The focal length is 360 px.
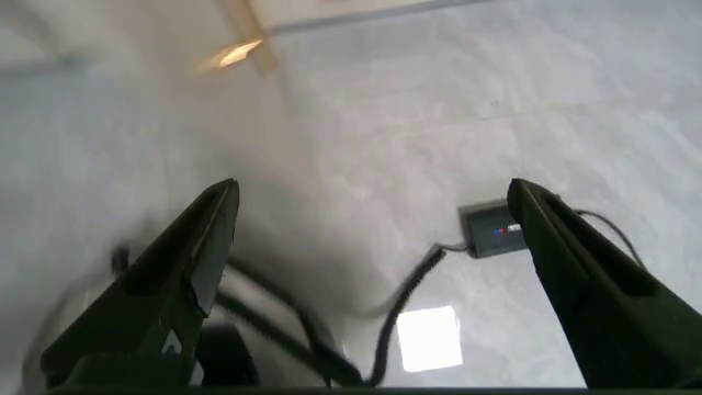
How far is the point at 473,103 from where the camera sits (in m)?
0.805

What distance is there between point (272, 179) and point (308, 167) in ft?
0.279

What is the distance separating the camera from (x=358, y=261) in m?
0.768

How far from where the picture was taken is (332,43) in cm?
83.3

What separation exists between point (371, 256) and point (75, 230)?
0.664m

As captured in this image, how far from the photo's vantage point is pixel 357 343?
0.745m

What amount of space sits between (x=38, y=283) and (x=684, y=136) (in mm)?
1448

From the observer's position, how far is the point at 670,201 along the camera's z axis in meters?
0.749

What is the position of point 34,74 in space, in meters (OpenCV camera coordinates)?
(-0.728, -0.284, 0.828)

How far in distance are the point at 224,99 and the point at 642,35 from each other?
3.162 ft

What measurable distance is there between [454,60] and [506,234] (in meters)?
0.407

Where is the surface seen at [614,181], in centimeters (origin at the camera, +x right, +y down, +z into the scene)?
(57.3, -3.1, 76.1)

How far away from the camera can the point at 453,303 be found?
745mm

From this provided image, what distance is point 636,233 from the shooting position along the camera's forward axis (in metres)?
0.744

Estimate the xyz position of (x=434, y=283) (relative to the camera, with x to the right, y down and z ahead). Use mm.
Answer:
(182, 184, 752)

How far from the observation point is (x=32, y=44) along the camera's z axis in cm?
66.0

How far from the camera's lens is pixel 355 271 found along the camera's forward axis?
76.5 cm

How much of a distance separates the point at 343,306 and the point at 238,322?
0.915ft
